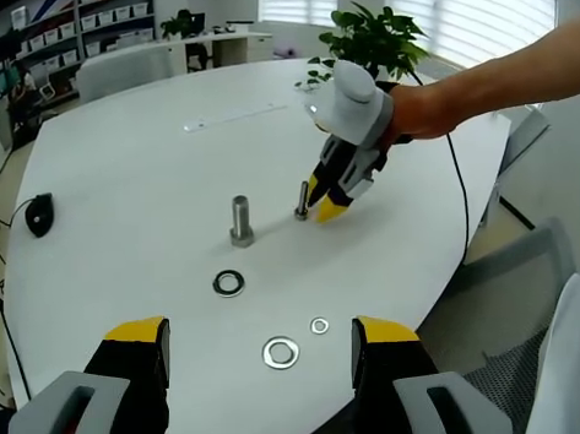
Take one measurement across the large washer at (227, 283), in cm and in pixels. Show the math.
Physical span ≈ 3.7 cm
Opposite edges: (212, 283), (244, 283)
Span in pixels = 244 − 212 = 32 px
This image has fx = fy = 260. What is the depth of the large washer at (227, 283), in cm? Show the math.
Distance = focal length × physical span / span in pixels = 260 × 3.7 / 32 = 30.1 cm
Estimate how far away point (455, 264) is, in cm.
29.7
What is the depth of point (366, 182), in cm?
27.6
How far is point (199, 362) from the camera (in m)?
0.222
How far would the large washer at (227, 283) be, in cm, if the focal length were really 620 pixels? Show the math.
Distance = focal length × physical span / span in pixels = 620 × 3.7 / 32 = 71.7 cm
